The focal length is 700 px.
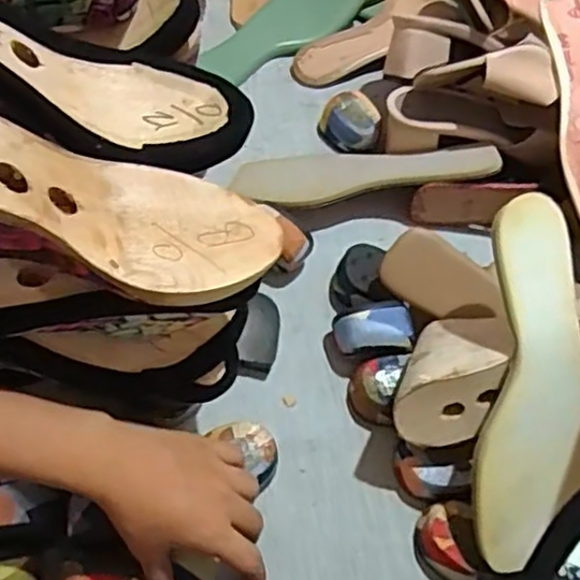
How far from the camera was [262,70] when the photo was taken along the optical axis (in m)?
0.746

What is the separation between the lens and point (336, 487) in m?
0.558

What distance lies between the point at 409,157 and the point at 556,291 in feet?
0.732

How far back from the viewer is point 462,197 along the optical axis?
64.9 centimetres

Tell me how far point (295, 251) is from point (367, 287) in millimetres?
67

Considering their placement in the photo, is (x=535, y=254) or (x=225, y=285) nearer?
(x=225, y=285)

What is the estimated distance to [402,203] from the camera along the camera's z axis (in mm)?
654

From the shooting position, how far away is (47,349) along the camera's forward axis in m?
0.408

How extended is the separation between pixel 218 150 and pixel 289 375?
0.243m

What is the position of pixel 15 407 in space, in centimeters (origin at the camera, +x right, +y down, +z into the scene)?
(-15.4, 6.6, 38.7)

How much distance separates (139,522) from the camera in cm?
41.3

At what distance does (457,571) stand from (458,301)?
19.4 centimetres

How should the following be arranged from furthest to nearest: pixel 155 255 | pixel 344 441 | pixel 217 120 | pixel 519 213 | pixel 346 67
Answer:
pixel 346 67 > pixel 344 441 > pixel 519 213 > pixel 217 120 > pixel 155 255

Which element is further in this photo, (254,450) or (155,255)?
(254,450)

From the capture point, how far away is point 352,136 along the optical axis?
692 mm

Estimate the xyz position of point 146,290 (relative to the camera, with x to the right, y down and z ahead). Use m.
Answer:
(-0.074, 0.000, 0.356)

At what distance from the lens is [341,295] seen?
2.008 ft

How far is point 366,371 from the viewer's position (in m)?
0.568

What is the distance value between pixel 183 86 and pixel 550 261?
273 mm

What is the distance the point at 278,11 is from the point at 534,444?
20.54 inches

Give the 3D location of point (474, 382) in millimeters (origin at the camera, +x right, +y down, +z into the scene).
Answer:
(123, 61, 497)

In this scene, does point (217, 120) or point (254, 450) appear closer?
point (217, 120)

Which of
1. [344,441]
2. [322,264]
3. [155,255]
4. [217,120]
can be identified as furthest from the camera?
[322,264]
